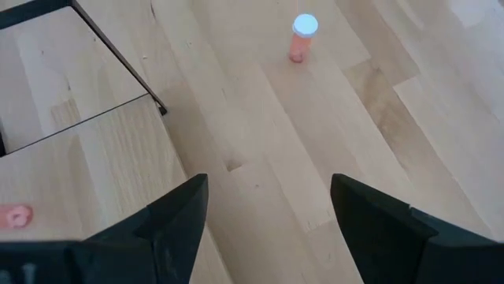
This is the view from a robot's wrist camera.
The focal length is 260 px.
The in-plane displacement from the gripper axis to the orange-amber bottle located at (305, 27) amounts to 2 inches to the right and 3 inches up.
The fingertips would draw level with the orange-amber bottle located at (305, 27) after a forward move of 8 inches.
